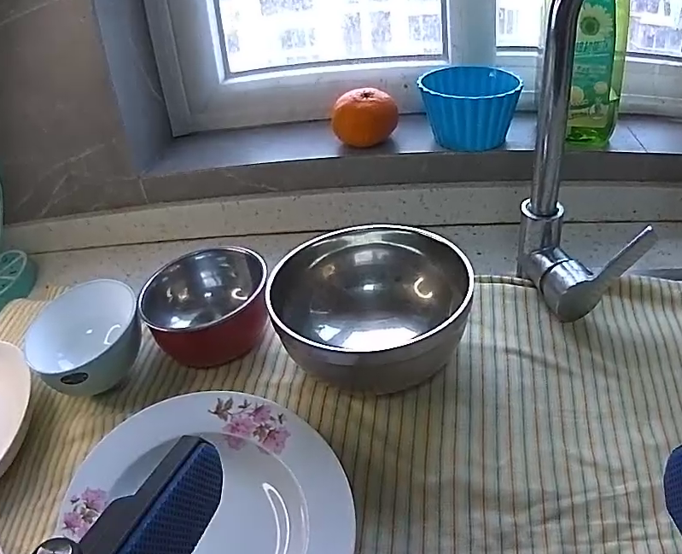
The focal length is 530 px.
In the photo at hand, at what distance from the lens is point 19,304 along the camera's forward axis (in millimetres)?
537

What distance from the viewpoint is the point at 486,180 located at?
0.56 metres

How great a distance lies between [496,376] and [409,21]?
1.499 feet

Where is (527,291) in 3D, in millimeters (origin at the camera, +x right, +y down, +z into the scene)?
(159, 12, 433)

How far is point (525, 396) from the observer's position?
1.149 ft

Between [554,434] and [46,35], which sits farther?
[46,35]

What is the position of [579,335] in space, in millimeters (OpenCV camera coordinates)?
(187, 46, 384)

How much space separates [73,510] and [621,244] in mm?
569

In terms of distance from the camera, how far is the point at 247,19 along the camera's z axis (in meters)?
0.62

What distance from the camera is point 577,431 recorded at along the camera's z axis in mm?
322

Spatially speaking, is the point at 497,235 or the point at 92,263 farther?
the point at 92,263

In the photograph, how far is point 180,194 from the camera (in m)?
0.62

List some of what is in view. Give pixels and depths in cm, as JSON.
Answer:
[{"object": "striped cloth", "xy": [566, 464], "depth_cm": 30.3}]

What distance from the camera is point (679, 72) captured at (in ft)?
1.89

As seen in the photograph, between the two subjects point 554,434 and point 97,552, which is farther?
point 554,434

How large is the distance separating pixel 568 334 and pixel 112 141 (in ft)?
1.77

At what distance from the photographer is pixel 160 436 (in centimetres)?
34.5

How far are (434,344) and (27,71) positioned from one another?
1.878 ft
